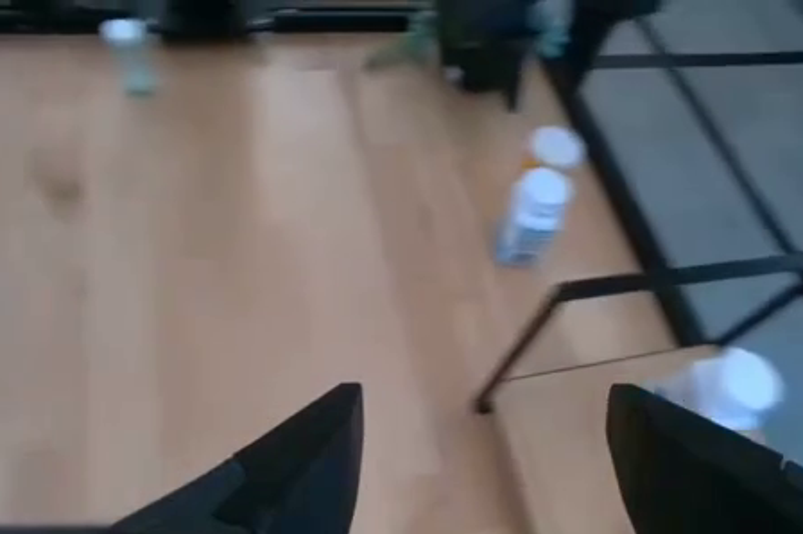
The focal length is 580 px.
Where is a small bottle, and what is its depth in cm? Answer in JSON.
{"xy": [542, 190], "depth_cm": 46.5}
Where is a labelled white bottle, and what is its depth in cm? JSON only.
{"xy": [730, 386], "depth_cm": 35.4}
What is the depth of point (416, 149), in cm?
57.5
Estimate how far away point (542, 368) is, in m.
0.48
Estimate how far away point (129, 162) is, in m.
0.51
